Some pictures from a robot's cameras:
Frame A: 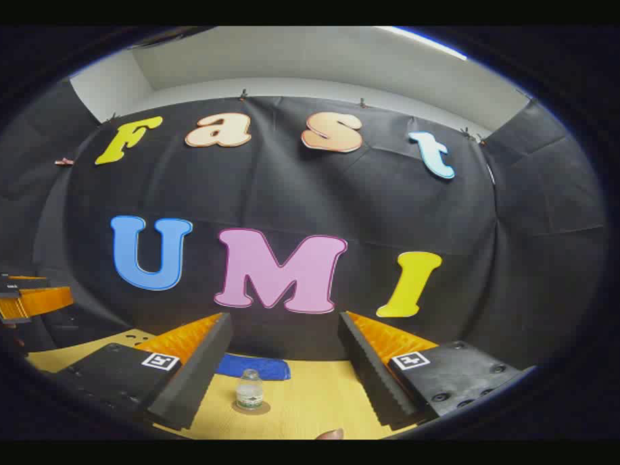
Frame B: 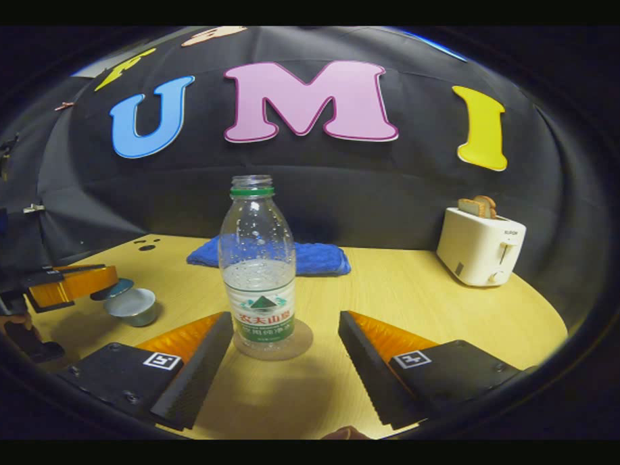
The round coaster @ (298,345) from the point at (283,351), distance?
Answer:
About 0.023 m
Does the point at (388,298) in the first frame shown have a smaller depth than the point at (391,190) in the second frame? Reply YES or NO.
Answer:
NO
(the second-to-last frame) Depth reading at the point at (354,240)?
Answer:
About 0.707 m
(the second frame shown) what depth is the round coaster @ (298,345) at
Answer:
About 0.239 m
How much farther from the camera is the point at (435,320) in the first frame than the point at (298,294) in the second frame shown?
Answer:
0.366 m
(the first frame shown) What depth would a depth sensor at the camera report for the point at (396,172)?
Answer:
About 0.764 m
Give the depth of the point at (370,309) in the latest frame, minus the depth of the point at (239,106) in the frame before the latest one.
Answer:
-0.445 m
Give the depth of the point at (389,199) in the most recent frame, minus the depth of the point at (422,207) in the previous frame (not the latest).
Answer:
-0.225 m
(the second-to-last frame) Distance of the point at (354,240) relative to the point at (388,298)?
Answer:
About 0.257 m
